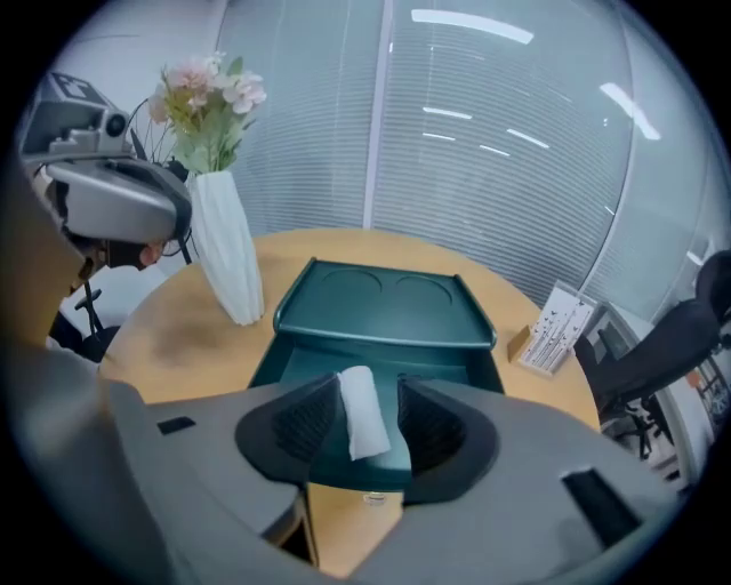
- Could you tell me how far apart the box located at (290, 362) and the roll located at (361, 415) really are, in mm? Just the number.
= 122
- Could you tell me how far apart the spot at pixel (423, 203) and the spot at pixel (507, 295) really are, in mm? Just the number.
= 454
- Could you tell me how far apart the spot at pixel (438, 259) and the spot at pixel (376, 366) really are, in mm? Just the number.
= 434
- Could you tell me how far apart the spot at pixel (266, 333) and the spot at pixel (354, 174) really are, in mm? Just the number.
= 689
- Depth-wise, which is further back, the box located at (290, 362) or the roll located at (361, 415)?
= box
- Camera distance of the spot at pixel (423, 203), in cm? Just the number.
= 62.7
